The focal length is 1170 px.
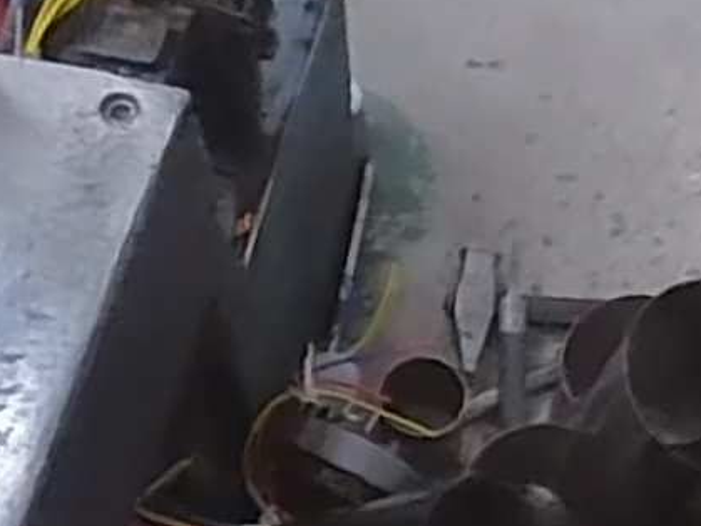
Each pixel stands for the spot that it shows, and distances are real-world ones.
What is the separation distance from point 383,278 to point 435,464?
0.178 metres

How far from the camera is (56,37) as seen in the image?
727 millimetres

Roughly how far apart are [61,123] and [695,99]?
28.97 inches

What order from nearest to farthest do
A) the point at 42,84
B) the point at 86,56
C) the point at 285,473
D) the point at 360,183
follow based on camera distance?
1. the point at 42,84
2. the point at 86,56
3. the point at 285,473
4. the point at 360,183

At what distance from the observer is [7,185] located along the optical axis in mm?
560

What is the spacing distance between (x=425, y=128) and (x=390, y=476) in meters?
0.446

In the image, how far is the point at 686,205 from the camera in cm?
108.6

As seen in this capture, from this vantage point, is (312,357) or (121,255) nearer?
(121,255)

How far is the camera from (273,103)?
852mm

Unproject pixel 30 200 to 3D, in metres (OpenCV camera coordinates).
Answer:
(-0.146, -0.028, 0.556)

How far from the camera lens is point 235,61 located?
2.485 feet

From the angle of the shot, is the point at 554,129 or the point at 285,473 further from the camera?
the point at 554,129

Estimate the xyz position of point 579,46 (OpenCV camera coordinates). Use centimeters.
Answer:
(23.0, -21.6, 117.4)

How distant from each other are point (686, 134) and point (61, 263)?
2.452 ft

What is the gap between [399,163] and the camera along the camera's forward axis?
3.606 feet

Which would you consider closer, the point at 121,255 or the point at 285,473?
the point at 121,255

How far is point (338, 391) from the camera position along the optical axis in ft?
2.749

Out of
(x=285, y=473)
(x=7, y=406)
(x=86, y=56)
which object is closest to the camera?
(x=7, y=406)

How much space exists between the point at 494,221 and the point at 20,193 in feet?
1.922

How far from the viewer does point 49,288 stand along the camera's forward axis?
1.743ft

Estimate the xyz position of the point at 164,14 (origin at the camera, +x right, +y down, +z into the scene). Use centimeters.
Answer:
(-11.1, -15.0, 73.5)

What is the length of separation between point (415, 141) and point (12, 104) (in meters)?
0.578

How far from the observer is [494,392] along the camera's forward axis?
958 mm
